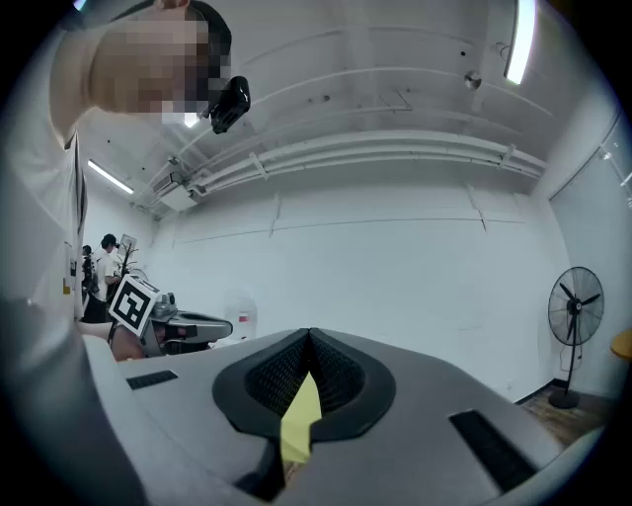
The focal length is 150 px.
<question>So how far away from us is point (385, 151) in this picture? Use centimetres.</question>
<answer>123.7 cm</answer>
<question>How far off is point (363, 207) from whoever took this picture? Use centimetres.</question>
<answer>155.7 cm</answer>
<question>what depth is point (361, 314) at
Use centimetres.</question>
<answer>119.8 cm</answer>
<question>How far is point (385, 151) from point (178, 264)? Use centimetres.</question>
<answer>359.7 cm</answer>
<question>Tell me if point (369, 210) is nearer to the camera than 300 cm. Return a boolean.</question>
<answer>true</answer>
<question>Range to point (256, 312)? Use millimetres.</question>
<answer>1467 mm</answer>
